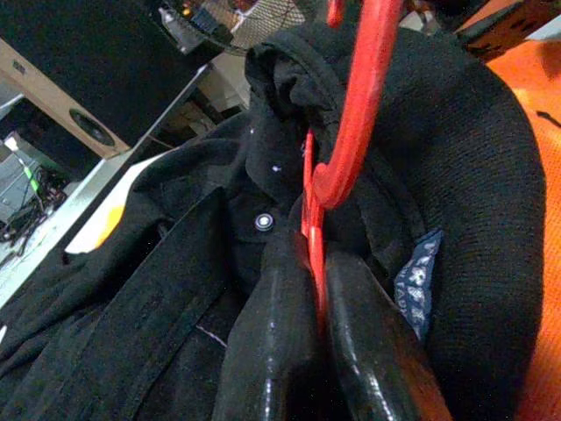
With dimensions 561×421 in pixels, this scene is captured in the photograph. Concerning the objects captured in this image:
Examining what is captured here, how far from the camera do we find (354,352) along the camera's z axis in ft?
0.18

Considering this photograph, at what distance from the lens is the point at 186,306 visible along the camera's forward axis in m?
0.14

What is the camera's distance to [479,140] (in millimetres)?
95

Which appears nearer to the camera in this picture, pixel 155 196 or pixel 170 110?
pixel 155 196

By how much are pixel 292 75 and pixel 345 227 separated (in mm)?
56

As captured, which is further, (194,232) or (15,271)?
(15,271)

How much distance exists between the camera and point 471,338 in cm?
8.1

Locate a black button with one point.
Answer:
[264, 224]

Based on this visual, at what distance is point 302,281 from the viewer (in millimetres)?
70

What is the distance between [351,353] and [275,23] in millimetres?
765

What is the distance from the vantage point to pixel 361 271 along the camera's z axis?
0.08 meters

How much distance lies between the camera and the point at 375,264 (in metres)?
0.10

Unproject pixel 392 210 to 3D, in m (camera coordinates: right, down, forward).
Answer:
(0.033, 0.000, 0.105)

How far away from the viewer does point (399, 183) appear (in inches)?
4.13

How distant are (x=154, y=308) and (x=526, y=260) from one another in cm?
12.1

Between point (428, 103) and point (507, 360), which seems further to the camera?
point (428, 103)

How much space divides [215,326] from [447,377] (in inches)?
3.30

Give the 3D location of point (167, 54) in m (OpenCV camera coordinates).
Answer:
(-0.274, -0.376, 0.848)
